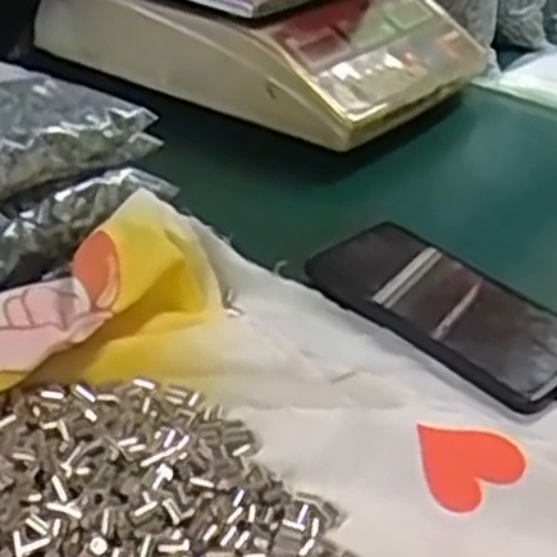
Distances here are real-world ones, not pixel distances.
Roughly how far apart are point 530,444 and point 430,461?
0.04 metres

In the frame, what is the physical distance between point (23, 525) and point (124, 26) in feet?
1.66

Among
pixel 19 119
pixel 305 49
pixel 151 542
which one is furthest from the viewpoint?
pixel 305 49

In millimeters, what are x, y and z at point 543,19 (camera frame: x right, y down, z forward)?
(292, -285, 1059)

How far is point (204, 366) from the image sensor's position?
1.591 ft

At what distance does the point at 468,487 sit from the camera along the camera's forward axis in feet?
1.40

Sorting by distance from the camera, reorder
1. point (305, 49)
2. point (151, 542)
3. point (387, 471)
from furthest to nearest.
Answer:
1. point (305, 49)
2. point (387, 471)
3. point (151, 542)

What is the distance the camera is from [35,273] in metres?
0.53

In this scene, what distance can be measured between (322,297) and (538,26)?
61.1cm

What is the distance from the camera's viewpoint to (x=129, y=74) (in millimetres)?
804

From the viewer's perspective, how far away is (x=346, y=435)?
44.9 cm

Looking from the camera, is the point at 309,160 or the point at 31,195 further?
the point at 309,160

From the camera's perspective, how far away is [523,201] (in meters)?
0.83

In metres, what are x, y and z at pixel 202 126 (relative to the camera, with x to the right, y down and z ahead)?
(-0.062, -0.125, 0.789)

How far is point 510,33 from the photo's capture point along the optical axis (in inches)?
39.99

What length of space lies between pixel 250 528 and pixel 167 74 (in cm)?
48.0

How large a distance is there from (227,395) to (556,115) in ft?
1.75

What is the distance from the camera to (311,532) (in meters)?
0.40

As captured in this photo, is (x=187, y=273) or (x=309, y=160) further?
(x=309, y=160)

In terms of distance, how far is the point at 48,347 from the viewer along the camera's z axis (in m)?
0.45

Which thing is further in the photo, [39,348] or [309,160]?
[309,160]

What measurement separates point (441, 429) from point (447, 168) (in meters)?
0.46

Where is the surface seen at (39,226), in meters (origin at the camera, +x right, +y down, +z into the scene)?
(-0.127, -0.028, 0.514)
